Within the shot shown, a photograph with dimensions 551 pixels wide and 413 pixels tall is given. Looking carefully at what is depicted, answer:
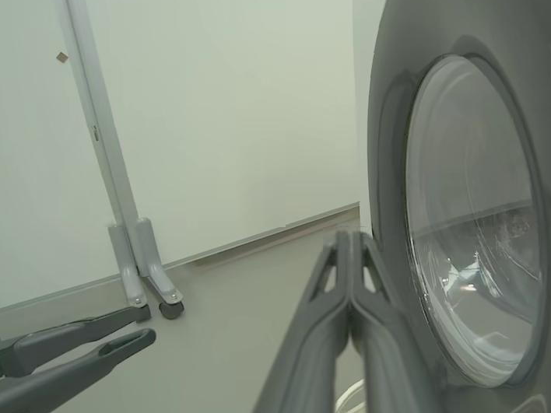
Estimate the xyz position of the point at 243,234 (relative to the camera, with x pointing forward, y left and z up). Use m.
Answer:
(1.399, 0.110, -0.099)

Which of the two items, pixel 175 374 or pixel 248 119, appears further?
pixel 248 119

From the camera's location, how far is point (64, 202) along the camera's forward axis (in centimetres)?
119.8

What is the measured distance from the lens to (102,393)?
0.815 metres

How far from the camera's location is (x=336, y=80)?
1333 millimetres

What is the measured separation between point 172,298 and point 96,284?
299 mm

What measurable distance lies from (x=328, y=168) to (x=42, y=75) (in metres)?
0.889

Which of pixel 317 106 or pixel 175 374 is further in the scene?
pixel 317 106

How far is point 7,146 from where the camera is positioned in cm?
111.8

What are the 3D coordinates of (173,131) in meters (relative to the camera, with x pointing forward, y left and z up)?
(1.238, 0.310, 0.231)

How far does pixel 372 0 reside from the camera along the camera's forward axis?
1.676 ft

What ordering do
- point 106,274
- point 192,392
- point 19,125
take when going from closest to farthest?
1. point 192,392
2. point 19,125
3. point 106,274

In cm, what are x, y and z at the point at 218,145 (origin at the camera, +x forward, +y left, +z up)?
(129.0, 18.3, 19.6)

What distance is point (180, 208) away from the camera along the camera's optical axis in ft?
4.307

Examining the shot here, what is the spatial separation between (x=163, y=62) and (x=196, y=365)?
83.8 cm

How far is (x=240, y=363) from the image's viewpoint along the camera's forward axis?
84.5 centimetres

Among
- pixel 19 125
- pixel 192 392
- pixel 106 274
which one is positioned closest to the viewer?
pixel 192 392

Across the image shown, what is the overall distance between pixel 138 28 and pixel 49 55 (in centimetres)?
23.6

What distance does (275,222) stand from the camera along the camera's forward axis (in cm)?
142.1

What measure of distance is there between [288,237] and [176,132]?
0.525m

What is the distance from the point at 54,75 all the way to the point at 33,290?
62.0 cm

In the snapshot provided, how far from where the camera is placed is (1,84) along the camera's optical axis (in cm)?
107.7

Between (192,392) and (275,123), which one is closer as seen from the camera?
(192,392)
